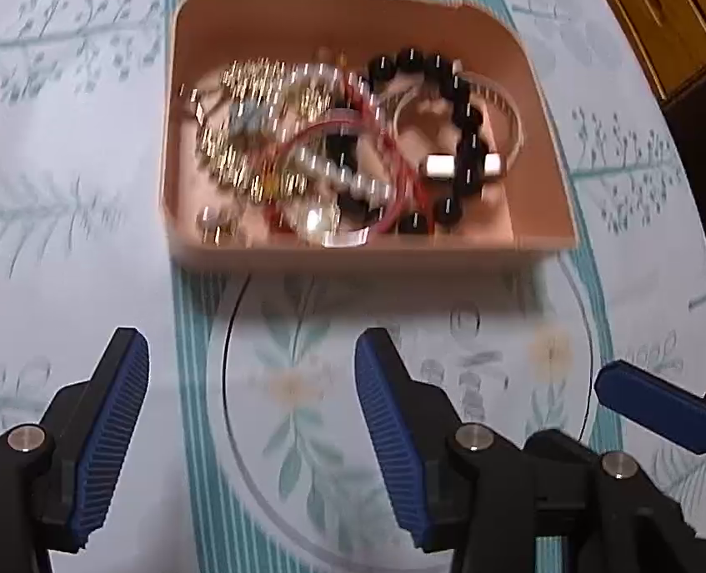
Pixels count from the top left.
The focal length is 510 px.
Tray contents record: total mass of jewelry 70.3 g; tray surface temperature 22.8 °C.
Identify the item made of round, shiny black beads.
A beaded bracelet
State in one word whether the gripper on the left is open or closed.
Open
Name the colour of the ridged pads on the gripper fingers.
Dark blue
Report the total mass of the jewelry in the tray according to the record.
The total mass of the jewelry is 70.3 g.
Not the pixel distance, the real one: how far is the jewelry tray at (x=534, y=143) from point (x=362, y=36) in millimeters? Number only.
105
